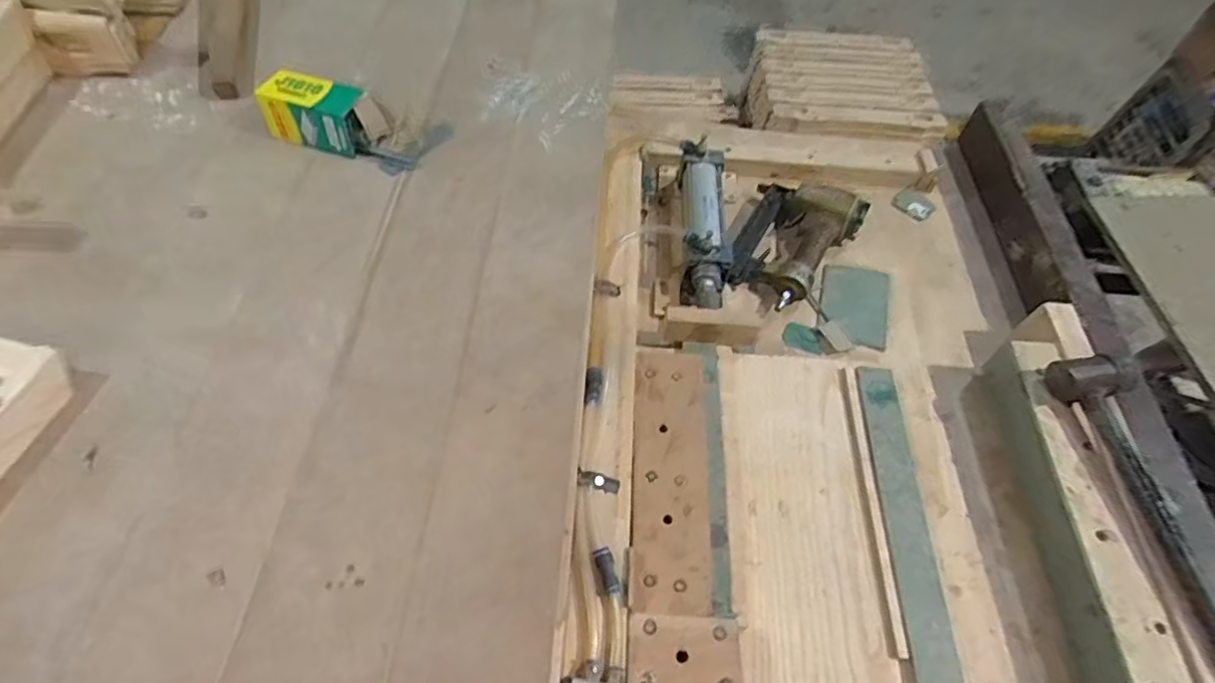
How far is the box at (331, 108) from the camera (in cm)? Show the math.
Endpoints: (255, 96), (392, 131)
True size ≈ 17.5 cm
Size in the image = sqrt((392 - 255)^2 + (131 - 96)^2) = 141 px
Focal length ≈ 600 px
Depth = focal length * true size / size in the image = 600 * 17.5 / 141 = 74.5 cm
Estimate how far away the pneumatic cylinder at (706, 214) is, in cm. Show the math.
Endpoints: (704, 137), (709, 308)
True size ≈ 24.7 cm
Size in the image = sqrt((709 - 704)^2 + (308 - 137)^2) = 171 px
Depth = focal length * true size / size in the image = 600 * 24.7 / 171 = 86.7 cm
